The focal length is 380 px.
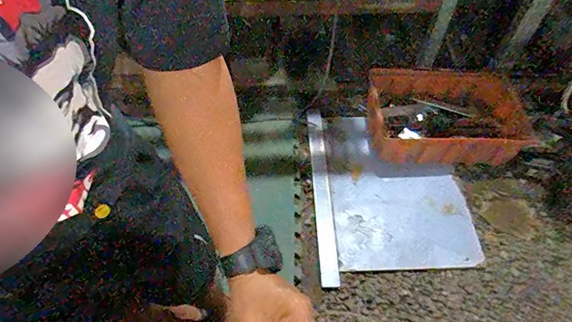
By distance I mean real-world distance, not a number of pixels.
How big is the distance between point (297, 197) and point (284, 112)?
0.389m

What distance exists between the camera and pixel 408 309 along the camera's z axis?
3.905 ft

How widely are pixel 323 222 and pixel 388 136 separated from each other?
0.459m

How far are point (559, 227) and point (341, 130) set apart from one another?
0.836 metres

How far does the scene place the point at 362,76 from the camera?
1570mm

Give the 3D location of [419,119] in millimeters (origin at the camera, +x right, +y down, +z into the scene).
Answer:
(536, -167, 1527)

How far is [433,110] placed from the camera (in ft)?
4.986

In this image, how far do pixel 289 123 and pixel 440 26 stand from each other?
657 mm

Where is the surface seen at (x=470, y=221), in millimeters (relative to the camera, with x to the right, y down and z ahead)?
(654, 215, 1347)

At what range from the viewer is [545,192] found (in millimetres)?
1367

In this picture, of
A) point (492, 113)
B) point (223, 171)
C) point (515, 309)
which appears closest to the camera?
point (223, 171)

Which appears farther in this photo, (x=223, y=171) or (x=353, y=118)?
(x=353, y=118)

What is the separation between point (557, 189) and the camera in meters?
1.363

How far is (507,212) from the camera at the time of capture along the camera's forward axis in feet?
4.428

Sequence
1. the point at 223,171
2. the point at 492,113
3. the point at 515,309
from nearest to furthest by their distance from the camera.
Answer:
the point at 223,171 → the point at 515,309 → the point at 492,113

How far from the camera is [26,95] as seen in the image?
26.5cm

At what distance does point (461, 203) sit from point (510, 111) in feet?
1.254

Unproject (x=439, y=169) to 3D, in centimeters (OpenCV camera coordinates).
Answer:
(58.0, 3.2, 143.6)

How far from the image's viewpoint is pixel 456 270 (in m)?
1.264

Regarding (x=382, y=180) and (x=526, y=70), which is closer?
(x=526, y=70)

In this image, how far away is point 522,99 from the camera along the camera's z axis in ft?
4.323

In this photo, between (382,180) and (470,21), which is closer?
(470,21)

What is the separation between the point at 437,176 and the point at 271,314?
1.196m
